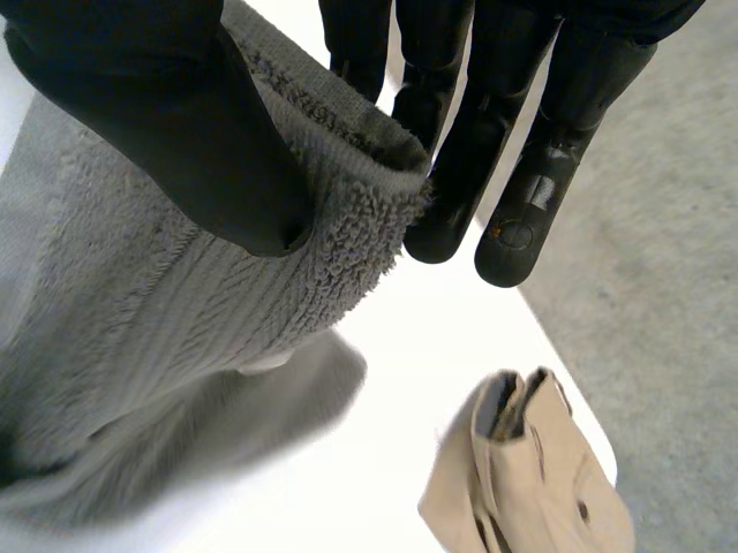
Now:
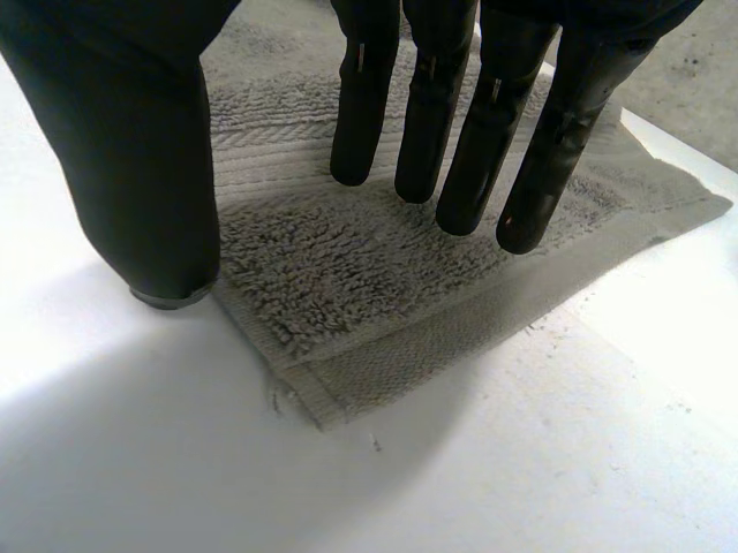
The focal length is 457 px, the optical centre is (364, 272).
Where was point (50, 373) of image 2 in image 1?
out of view
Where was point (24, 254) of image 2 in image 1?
out of view
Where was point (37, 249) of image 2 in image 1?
out of view
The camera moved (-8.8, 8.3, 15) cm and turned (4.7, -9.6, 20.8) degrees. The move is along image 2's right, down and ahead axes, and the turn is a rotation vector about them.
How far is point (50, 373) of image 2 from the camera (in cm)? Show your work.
In image 1: out of view, so can't triangulate
Depth by eye ≈ 8.9 cm
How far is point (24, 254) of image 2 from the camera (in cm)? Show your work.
In image 1: out of view, so can't triangulate
Depth by eye ≈ 10.6 cm
